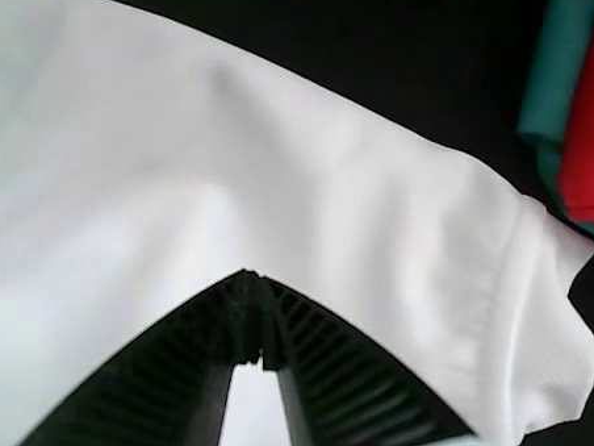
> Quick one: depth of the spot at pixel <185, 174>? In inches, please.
~7.3 in
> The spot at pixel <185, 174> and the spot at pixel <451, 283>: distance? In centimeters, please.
~9.2 cm
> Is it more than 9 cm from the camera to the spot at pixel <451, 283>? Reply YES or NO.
YES
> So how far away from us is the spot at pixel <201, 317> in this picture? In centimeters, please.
~11.4 cm
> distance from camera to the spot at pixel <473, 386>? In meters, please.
~0.194 m
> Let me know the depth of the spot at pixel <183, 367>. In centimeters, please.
~10.0 cm
